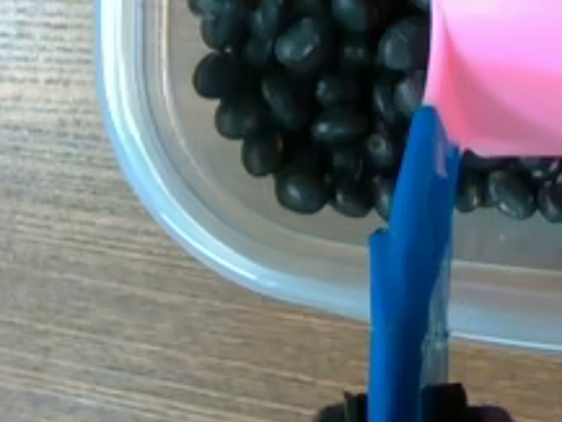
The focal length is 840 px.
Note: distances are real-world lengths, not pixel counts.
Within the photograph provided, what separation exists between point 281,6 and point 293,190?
0.110ft

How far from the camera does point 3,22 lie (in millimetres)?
227

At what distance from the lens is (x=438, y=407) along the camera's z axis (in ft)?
0.280

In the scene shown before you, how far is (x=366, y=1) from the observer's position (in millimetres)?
148

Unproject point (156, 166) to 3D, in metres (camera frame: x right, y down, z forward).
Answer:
(-0.019, -0.007, 0.139)

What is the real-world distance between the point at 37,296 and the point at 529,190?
5.35 inches

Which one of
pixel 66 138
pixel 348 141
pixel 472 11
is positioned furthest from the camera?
pixel 66 138

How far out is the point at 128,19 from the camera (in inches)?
5.45

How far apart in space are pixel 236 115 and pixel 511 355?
0.094 meters

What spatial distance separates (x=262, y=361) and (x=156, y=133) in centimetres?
9.5

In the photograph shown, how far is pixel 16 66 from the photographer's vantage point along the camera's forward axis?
22.8 cm

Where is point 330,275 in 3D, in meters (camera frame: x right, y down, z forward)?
(0.008, 0.010, 0.137)

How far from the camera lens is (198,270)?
22.1 centimetres

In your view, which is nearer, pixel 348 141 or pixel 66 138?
pixel 348 141

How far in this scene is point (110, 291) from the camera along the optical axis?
22.9 centimetres

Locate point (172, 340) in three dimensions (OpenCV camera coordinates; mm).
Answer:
(-26, 33, 226)

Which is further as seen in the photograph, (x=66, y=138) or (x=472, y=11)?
(x=66, y=138)

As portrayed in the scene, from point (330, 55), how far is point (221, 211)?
0.035 m

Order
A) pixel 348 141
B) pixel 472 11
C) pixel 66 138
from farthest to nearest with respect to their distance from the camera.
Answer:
1. pixel 66 138
2. pixel 348 141
3. pixel 472 11

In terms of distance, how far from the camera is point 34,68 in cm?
22.6

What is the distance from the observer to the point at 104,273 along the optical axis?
229mm
